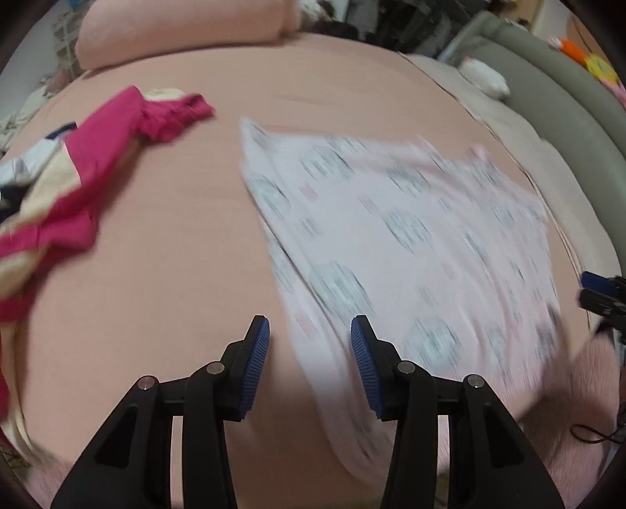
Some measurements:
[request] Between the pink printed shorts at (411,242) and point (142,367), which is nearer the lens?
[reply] point (142,367)
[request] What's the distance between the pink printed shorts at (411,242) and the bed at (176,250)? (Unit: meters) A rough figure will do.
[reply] 0.20 meters
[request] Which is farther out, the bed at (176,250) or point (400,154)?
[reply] point (400,154)
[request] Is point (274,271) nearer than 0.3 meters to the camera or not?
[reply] yes
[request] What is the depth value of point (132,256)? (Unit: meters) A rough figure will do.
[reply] 0.16 meters
